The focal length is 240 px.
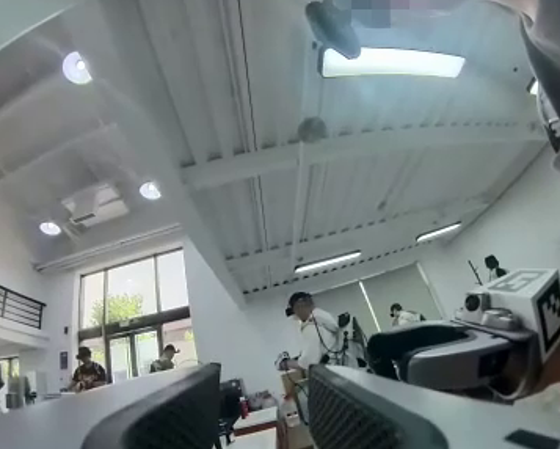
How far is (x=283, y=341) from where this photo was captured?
15.392ft

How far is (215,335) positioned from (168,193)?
4.03 meters

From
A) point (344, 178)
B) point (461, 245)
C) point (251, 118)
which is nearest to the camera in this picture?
point (251, 118)

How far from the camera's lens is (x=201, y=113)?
5.286ft

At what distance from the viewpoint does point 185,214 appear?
206.8 centimetres

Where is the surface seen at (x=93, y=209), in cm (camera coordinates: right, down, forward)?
(-404.0, -41.8, 431.3)

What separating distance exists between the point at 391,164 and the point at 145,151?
2602 mm

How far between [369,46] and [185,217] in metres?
1.93

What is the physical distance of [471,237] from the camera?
17.614ft

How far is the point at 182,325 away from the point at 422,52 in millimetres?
5986

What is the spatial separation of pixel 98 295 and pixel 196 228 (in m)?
5.32

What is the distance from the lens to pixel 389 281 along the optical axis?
220.46 inches

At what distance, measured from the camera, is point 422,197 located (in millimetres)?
3733

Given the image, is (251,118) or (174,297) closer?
(251,118)

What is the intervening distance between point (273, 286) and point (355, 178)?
3394mm

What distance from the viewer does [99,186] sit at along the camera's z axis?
4.51 m

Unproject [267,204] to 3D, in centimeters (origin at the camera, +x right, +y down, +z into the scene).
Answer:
(-14.4, -22.9, 273.7)

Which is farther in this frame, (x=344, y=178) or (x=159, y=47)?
(x=344, y=178)

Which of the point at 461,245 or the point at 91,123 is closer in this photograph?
the point at 91,123

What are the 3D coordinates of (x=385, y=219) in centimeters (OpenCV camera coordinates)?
(183.7, -11.8, 400.1)

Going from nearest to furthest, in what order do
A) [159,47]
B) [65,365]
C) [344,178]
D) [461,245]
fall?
[159,47] → [344,178] → [65,365] → [461,245]

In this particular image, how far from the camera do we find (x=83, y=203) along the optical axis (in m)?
4.38

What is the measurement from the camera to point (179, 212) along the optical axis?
6.602 ft
